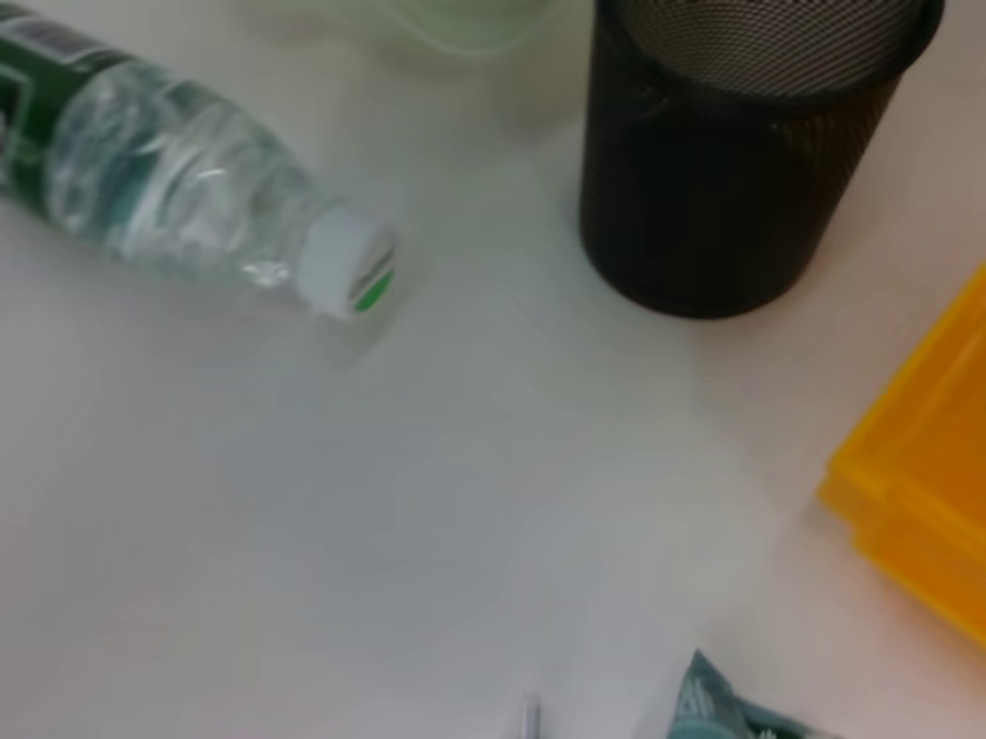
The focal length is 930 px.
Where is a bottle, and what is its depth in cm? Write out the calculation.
Location: (131, 157)
Opposite edges: (141, 267), (216, 95)
Span in the image = sqrt((216 - 141)^2 + (267 - 95)^2) = 188 px
Actual span: about 5.7 cm
Distance from the camera = focal length * actual span / span in the image = 930 * 5.7 / 188 = 28.2 cm
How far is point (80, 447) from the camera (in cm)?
29.1
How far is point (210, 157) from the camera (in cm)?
27.5
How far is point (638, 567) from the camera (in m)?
0.27
